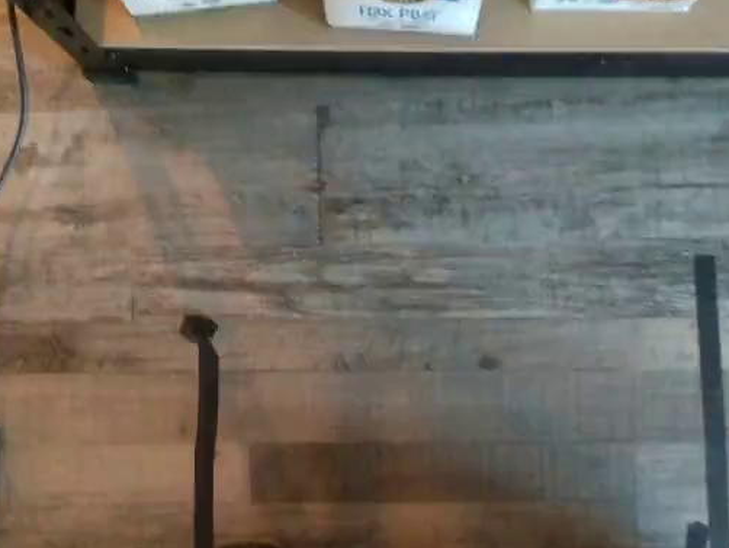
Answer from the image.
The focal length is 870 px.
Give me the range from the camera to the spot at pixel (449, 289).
Estimated at 80.8 centimetres.
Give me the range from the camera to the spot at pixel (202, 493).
Estimated at 80.3 centimetres.
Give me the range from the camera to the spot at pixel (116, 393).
Estimated at 81.5 centimetres.
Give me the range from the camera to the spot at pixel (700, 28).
Estimated at 74.9 centimetres.
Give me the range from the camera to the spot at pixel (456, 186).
Estimated at 81.7 centimetres.
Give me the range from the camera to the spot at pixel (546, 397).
Estimated at 79.6 centimetres.
